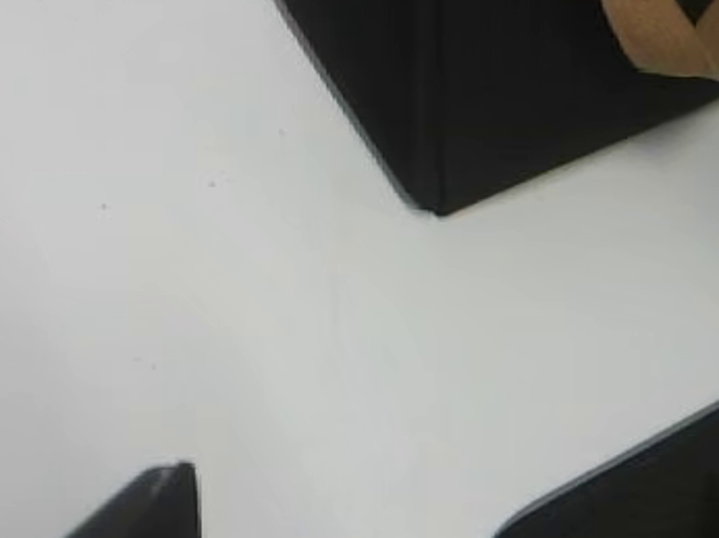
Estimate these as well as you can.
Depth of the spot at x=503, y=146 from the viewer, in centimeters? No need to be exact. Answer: 36 centimeters
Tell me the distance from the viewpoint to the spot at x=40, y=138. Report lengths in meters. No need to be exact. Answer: 0.40 meters
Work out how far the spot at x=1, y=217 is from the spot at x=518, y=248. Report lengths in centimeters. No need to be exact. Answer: 19 centimeters
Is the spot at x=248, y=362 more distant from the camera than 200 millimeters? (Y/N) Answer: Y
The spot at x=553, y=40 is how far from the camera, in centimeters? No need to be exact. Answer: 34 centimeters
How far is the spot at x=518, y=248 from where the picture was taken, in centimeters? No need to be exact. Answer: 38 centimeters
